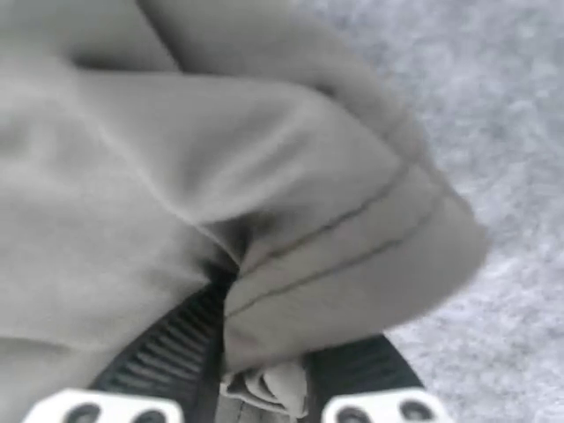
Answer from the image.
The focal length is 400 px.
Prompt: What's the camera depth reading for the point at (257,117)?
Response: about 0.084 m

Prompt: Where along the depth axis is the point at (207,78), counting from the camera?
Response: about 0.084 m

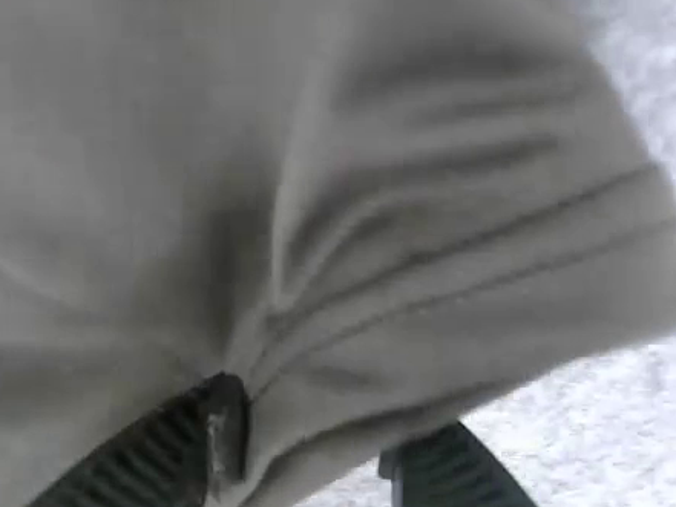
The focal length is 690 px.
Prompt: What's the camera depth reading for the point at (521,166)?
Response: about 0.116 m

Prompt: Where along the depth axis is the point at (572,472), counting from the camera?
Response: about 0.178 m

